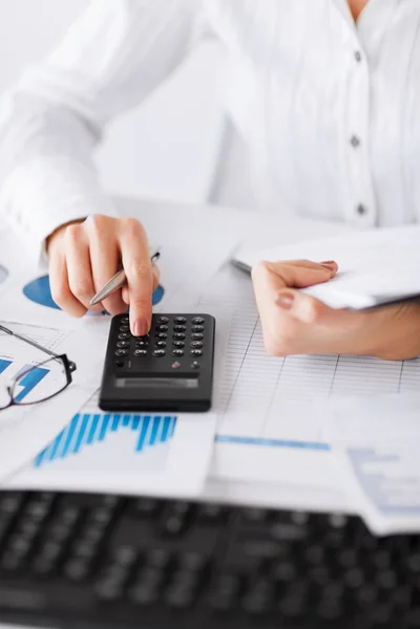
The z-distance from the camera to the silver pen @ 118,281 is 82.6 centimeters.
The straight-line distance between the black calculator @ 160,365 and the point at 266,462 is 11.9 centimeters.
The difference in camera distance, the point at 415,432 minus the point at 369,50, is -29.2 centimeters.
